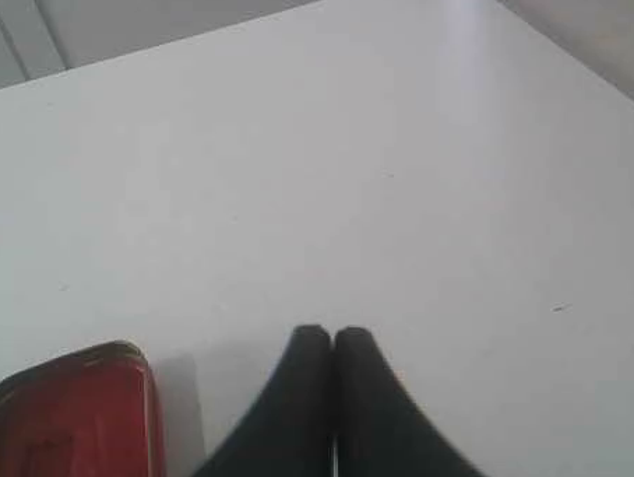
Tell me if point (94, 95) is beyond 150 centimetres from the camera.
No
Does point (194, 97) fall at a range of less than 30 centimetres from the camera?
No
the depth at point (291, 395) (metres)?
Roughly 0.089 metres
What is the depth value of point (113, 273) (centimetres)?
Roughly 41.8 centimetres
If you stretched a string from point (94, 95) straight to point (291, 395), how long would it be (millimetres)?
Roughly 592 millimetres
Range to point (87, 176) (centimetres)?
Roughly 51.2 centimetres
